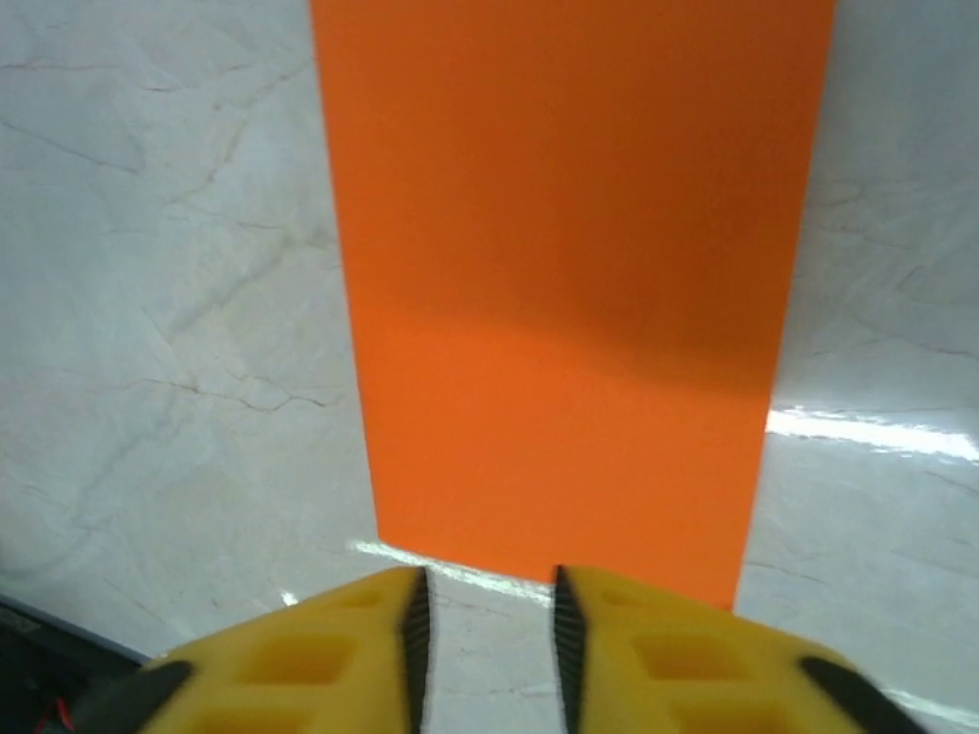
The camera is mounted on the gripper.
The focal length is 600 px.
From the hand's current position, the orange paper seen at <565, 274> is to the right.
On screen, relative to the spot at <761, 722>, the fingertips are higher.
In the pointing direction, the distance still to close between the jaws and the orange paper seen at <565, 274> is 57 millimeters.
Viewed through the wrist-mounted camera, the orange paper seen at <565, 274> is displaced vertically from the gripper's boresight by 34 millimeters up.
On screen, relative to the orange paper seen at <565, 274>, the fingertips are lower.
